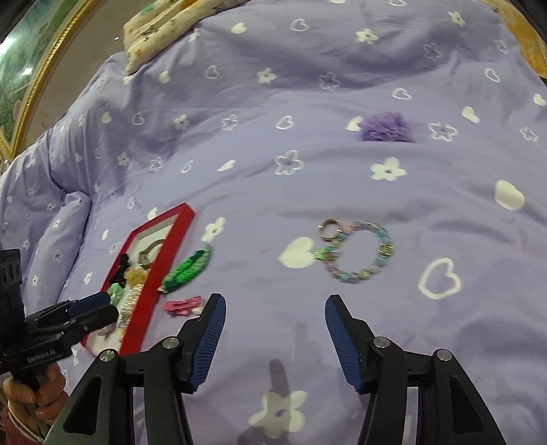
Along the optical axis, what's the offset from pixel [206, 321] to the lilac bedspread at [305, 178]?
A: 3.7 inches
B: 8.2 inches
C: 39.2 inches
D: 17.9 inches
=> B
Could you estimate how much farther pixel [215, 66] is from the camera than pixel [235, 233]?
A: 3.2 inches
B: 6.5 inches
=> B
I want to know how far pixel [114, 282] is from pixel [190, 133].
A: 7.5 inches
B: 33.6 inches
C: 15.8 inches
=> C
Judging by depth only, is pixel [114, 282] nearer to the viewer than pixel [356, 195]?
A: Yes
B: No
=> B
How far from the camera would you say pixel [347, 216] is?
A: 17.7 inches
B: 24.9 inches
C: 12.6 inches
D: 9.0 inches
=> D
How far is pixel [190, 133] from where the picture was taken?
A: 21.1 inches
B: 12.6 inches
=> A
Using depth, how far is pixel [347, 216] from the lilac bedspread at [305, 178]?
A: 3.7 inches
B: 11.9 inches
C: 6.6 inches
D: 21.5 inches
=> A
Compute the norm of the vector from pixel [206, 321] to pixel [356, 195].
A: 8.1 inches
B: 20.8 inches
C: 5.1 inches
D: 13.0 inches
=> A
